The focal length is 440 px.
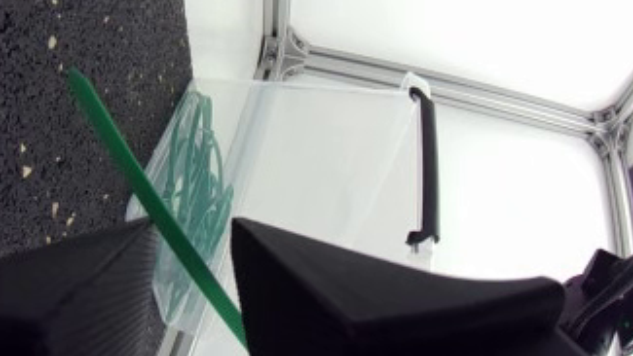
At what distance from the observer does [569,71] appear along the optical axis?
0.749 meters

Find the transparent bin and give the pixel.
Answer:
(316, 172)

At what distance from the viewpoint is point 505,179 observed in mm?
764

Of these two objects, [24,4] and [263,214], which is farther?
[263,214]

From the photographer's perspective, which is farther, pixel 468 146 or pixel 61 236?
pixel 468 146

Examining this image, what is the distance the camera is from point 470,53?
0.761 metres

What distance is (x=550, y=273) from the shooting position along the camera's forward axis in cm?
68.2

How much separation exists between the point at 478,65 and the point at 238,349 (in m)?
0.631

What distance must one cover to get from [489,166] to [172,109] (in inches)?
25.18

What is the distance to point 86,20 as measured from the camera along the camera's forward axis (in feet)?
0.504

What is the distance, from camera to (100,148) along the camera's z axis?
19.8 cm

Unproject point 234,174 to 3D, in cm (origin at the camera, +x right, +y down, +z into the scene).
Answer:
(-5.0, -0.2, 27.2)

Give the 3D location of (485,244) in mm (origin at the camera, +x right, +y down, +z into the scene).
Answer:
(285, 115, 695)

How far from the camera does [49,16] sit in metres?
0.127

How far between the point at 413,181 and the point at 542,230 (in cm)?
58.6

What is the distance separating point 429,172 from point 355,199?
48 mm

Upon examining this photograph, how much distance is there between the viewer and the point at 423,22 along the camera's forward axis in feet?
2.351

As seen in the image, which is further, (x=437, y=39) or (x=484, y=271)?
(x=437, y=39)
